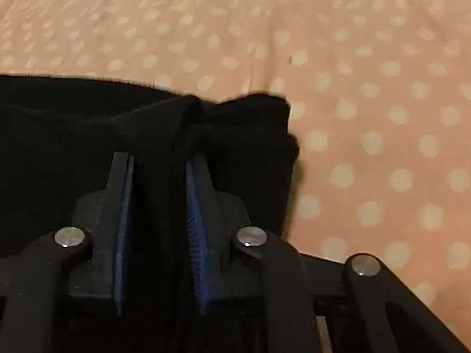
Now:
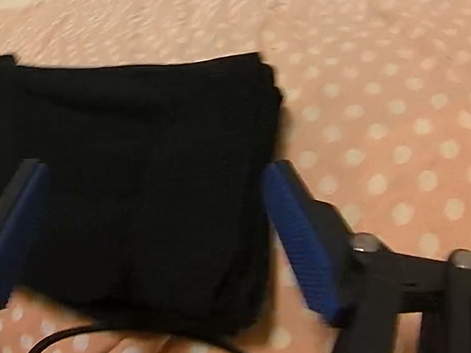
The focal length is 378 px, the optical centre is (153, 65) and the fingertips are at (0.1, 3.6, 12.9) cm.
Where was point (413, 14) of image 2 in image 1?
[466, 24]
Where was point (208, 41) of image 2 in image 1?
[198, 34]
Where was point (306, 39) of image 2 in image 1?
[333, 47]
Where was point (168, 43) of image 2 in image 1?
[145, 32]
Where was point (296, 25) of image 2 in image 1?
[317, 22]
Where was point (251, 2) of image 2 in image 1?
out of view
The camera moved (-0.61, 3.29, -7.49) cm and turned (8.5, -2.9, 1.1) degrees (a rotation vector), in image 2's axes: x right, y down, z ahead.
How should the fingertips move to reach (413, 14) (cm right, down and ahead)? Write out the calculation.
Same point in image 1: (466, 24)
Lens distortion: too large to triangulate
Estimated depth ≈ 21.6 cm
Right of the camera ≈ 18.2 cm
Down from the camera ≈ -3.6 cm
Offset = (right, down, depth) - fingertips = (18.2, -3.6, 21.6) - (0.1, 3.6, 12.9) = (18.1, -7.2, 8.7) cm
Between the fingers? no
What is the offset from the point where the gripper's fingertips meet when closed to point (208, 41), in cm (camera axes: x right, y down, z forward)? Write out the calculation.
Same point in image 1: (198, 34)
Lens distortion: small
Without the rotation = (198, 34) rotated by (-8.5, 2.9, -1.1) degrees = (217, 89)
Parallax in y = 89 - 41 = 48 px
Pixels from centre = 89 - 65 = 24 px
Depth = (focal length * move down - pixels from centre * move ahead) / parallax = (378 * 3.29 - 24 * (-7.49)) / 48 = (1243.62 - (-179.76)) / 48 = 1423.38 / 48 = 29.7 cm
Right of the camera = (x - centre x) * depth / focal length = (208 - 153) * 29.7 / 378 = 4.3 cm
Down from the camera = (y - centre y) * depth / focal length = (41 - 65) * 29.7 / 378 = -1.9 cm
Offset = (right, down, depth) - fingertips = (4.3, -1.9, 29.7) - (0.1, 3.6, 12.9) = (4.2, -5.5, 16.8) cm
Between the fingers? no
